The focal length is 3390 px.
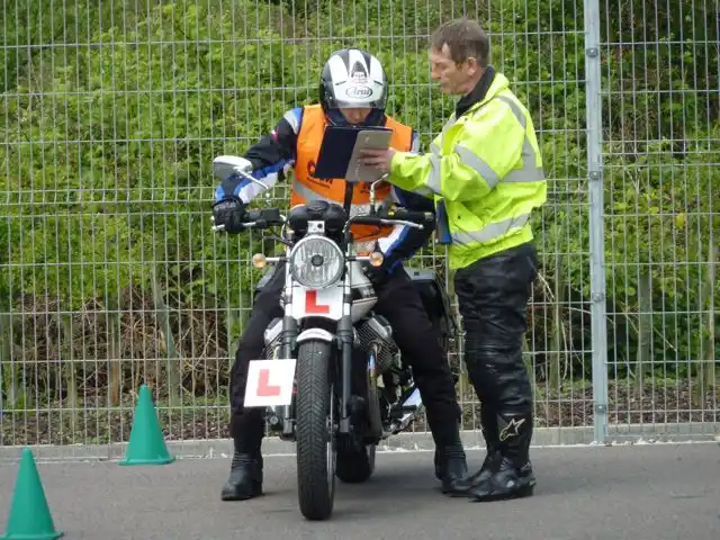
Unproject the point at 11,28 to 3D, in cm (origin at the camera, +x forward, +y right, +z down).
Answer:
(1987, -204, -141)

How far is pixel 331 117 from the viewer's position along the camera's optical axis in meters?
15.2

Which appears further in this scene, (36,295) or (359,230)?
(36,295)

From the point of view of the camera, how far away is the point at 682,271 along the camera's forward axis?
19022 mm

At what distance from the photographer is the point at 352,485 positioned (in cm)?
1629

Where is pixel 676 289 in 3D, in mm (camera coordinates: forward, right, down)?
(19037, 1779, 111)

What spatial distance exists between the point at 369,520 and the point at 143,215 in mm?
5309

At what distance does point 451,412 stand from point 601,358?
3412 millimetres

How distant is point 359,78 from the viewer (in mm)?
14915

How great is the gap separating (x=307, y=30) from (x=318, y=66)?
25cm

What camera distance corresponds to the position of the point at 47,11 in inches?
995

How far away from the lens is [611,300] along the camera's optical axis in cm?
1927

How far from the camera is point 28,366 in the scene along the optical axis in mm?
19593

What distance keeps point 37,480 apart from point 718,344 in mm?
6883

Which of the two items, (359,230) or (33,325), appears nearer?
(359,230)

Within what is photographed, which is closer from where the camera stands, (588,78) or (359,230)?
(359,230)

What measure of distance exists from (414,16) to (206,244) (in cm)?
174

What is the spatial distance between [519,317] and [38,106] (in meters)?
5.00

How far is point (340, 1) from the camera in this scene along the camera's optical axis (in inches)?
753

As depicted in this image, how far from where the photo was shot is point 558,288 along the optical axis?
19.1 m

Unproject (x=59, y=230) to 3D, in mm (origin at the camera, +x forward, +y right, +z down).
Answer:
(19176, -1703, -226)
